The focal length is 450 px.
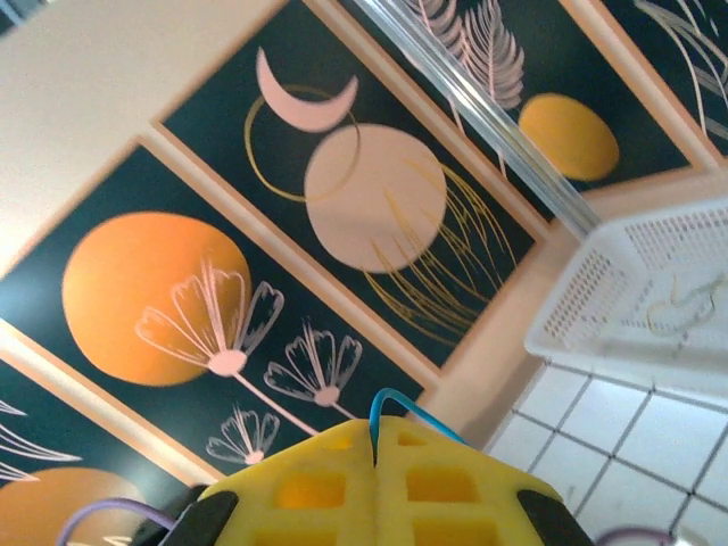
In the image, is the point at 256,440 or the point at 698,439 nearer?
the point at 698,439

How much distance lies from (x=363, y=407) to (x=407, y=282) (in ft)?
0.743

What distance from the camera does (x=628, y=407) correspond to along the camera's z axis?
22.87 inches

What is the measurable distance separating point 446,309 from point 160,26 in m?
0.640

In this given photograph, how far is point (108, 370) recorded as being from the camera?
65.0 centimetres

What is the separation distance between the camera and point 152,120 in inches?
26.09

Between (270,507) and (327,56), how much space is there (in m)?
0.789

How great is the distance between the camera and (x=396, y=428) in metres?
0.084

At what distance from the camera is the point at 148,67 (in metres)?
0.659

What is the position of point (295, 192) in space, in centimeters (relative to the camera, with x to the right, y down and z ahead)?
(-11.1, -13.8, 72.9)

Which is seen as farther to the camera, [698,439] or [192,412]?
[192,412]

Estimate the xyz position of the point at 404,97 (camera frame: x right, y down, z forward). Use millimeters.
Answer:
(71, -314, 781)

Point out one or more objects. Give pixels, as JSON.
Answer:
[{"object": "blue cable", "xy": [394, 397]}]

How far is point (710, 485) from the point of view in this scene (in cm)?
44.8

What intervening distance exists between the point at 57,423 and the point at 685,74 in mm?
943

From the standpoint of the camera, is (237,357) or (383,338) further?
(383,338)

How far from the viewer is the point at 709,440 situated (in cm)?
47.7

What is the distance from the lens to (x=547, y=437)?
25.60 inches
